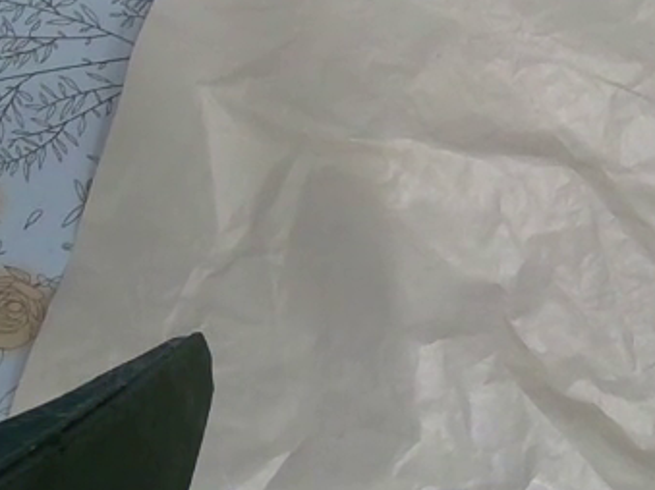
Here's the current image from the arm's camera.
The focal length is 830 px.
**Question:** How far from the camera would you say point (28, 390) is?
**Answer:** I'd estimate 12.2 inches.

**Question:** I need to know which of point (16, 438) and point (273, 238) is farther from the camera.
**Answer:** I'd go with point (273, 238).

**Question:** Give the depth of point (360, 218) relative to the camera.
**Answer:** Roughly 12.2 inches.

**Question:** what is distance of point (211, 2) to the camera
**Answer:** That's 12.0 inches.

